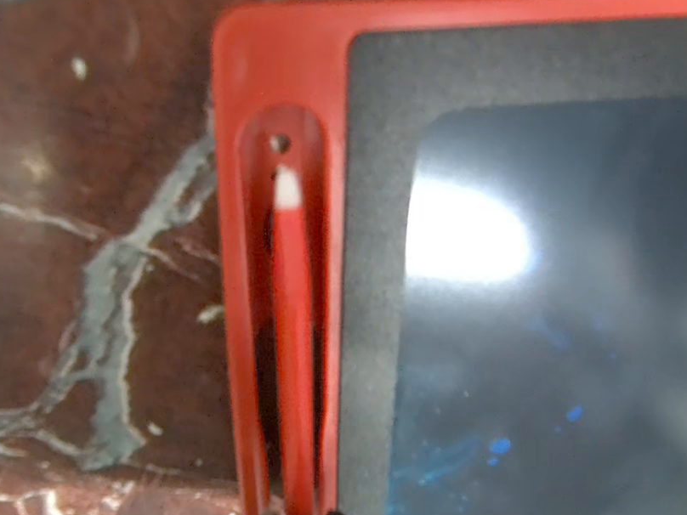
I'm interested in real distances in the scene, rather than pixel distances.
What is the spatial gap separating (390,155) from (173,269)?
1.29 inches

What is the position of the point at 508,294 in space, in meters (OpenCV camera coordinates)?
(0.024, 0.005, 0.087)

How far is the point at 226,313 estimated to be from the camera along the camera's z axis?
3.09 inches

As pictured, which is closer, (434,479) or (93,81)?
(93,81)

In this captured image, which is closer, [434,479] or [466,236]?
[466,236]

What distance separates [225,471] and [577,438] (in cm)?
6.2

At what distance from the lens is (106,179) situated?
0.068 m

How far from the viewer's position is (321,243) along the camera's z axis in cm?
7.6

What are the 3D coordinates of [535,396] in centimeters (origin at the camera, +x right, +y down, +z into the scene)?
(3.1, 2.1, 10.0)

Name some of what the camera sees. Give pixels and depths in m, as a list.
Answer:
- red stylus (292, 340): 0.078 m

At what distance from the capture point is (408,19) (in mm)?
62

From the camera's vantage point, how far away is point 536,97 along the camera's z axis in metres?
0.070

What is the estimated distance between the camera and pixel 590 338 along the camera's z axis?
95 millimetres

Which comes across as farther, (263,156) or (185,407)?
(185,407)

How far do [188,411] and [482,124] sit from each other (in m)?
0.060

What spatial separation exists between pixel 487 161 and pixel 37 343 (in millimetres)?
66

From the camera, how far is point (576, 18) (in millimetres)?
66

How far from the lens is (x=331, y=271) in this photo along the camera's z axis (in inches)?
3.03
